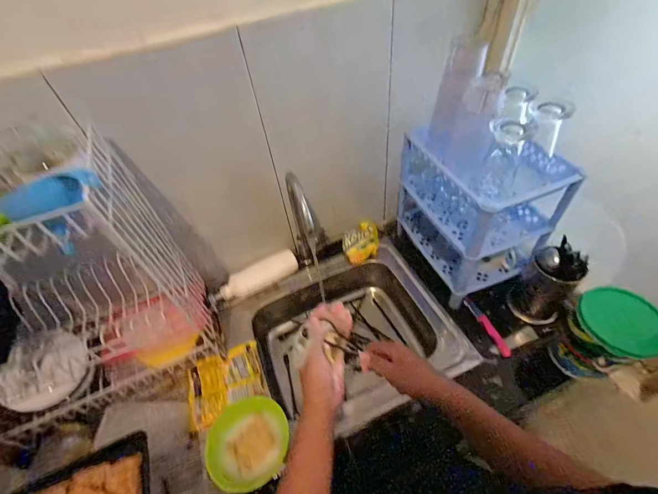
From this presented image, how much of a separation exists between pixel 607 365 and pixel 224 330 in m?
0.823

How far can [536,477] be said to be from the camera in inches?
14.61

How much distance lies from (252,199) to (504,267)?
73.9 centimetres

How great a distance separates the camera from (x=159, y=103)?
81.1 centimetres

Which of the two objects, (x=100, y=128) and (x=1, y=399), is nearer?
(x=1, y=399)

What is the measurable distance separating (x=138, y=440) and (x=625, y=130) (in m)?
0.987

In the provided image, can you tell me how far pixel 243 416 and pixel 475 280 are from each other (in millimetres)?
635

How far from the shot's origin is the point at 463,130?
0.633 metres

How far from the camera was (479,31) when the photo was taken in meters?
0.726

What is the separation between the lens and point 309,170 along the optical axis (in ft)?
3.293

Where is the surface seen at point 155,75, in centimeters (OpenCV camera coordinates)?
(-43.0, -42.6, 78.5)

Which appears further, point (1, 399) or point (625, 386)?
point (625, 386)

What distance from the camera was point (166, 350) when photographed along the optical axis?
0.730 metres

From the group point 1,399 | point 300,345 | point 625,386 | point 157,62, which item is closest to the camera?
point 300,345

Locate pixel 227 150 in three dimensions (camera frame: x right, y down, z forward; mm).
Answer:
(-303, -286, 940)

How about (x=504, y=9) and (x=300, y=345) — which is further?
(x=504, y=9)

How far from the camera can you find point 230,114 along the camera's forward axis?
0.916 metres

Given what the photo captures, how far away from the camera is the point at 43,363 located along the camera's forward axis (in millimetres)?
628

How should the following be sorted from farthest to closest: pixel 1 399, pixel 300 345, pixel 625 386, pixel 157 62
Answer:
pixel 157 62 > pixel 625 386 > pixel 1 399 > pixel 300 345

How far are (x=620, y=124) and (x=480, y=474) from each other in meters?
0.643

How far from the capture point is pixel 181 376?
734mm

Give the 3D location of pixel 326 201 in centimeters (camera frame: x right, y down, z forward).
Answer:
(-0.9, -14.9, 104.6)

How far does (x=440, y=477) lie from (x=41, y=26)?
3.512 feet
